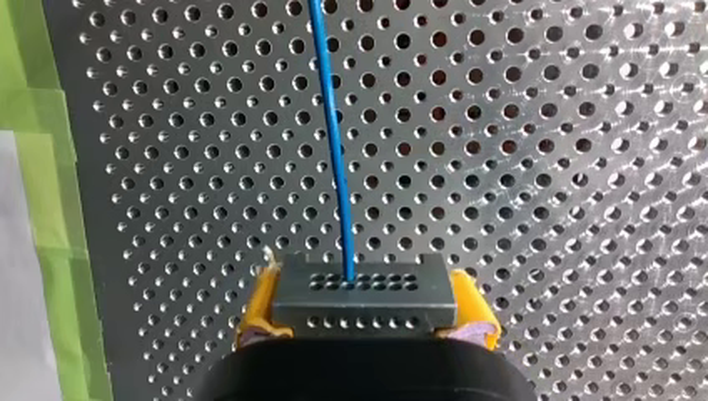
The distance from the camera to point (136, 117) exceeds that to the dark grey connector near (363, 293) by 21 centimetres.
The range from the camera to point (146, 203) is 33 centimetres.
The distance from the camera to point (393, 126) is 30 centimetres.
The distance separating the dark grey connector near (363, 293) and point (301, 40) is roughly 22 centimetres.
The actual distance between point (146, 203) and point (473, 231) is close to 21 centimetres.
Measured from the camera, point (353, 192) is 31 centimetres away.
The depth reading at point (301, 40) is 29 centimetres.
